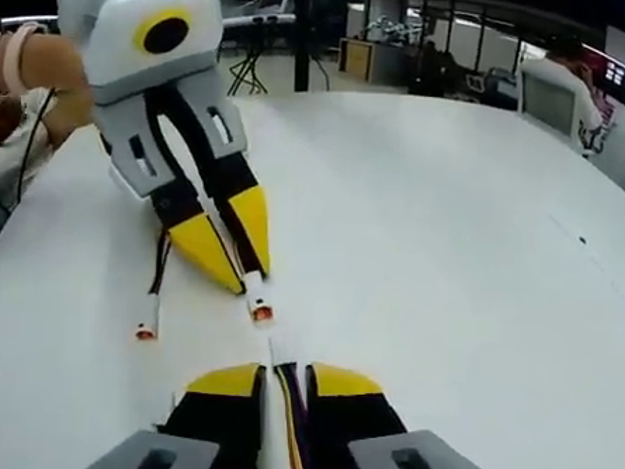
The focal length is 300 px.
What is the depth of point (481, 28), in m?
3.253
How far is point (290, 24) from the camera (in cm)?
44.0
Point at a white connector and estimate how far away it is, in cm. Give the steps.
Pixel: (260, 309)
Opposite edges: (248, 274), (264, 321)
Size in pixels = √((264 − 248)² + (321 − 274)²) = 50 px
Real size ≈ 2.8 cm
Distance from the camera = focal length × real size / size in pixels = 300 × 2.8 / 50 = 16.8 cm
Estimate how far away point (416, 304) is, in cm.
15.9
